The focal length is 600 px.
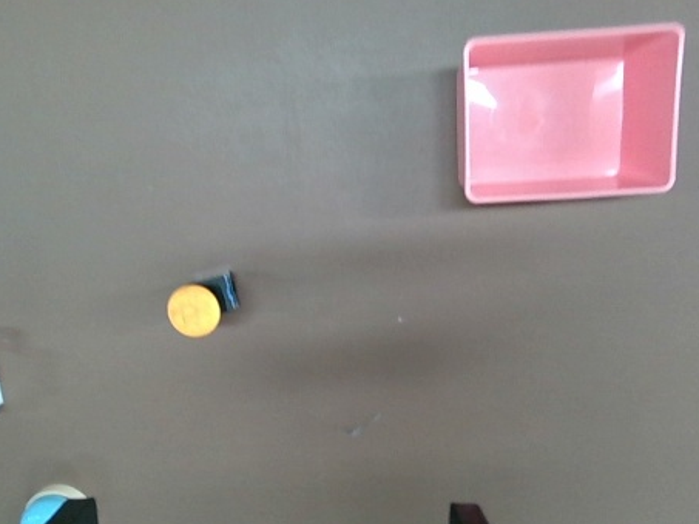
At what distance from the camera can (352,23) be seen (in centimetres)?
47.7

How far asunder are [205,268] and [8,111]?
8.16 inches

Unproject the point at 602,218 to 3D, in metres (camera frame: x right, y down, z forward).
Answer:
(0.207, -0.035, 0.502)

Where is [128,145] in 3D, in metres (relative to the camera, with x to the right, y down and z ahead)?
(-0.183, -0.096, 0.491)

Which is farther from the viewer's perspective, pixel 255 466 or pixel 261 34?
pixel 255 466

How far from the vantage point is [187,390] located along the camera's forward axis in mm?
524

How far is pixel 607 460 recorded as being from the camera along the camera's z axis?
1.758ft

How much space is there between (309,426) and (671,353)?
32.1cm

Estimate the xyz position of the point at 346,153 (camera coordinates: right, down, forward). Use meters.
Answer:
(-0.003, -0.088, 0.493)

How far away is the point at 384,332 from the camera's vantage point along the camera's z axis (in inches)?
20.34

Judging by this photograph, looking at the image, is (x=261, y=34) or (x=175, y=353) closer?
(x=261, y=34)

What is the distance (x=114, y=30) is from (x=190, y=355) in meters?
0.275

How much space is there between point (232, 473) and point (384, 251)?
249 mm

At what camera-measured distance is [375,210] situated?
50.0 centimetres

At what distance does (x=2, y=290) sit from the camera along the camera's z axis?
50.9 centimetres

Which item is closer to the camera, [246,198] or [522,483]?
[246,198]

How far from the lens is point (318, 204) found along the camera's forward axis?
0.499 meters

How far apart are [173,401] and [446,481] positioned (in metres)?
0.259

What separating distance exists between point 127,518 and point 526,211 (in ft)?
1.510

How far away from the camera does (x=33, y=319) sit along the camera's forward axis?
51.4 cm

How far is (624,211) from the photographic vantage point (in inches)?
19.72
